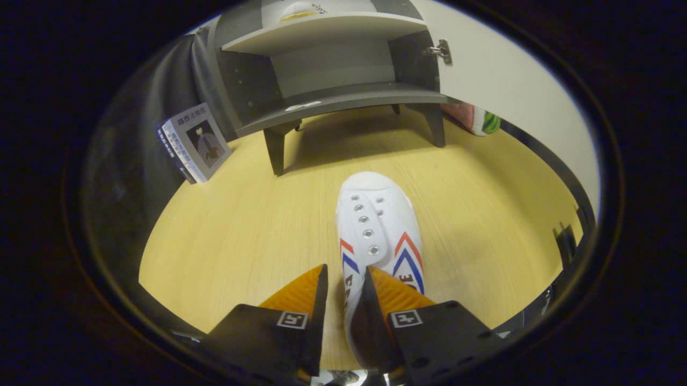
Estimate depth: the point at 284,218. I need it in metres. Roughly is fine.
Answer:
The camera is separated from the point at 284,218 by 0.25 metres.
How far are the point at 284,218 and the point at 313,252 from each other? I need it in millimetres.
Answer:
The segment joining the point at 284,218 and the point at 313,252 has a length of 80 millimetres.
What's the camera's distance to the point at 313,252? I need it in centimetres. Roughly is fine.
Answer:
From the viewpoint of this photo, the point at 313,252 is 20 centimetres away.
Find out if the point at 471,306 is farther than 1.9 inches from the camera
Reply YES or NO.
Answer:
YES
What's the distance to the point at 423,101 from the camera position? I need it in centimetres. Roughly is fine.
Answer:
Looking through the camera, the point at 423,101 is about 21 centimetres away.
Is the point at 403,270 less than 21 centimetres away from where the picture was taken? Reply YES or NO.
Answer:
YES
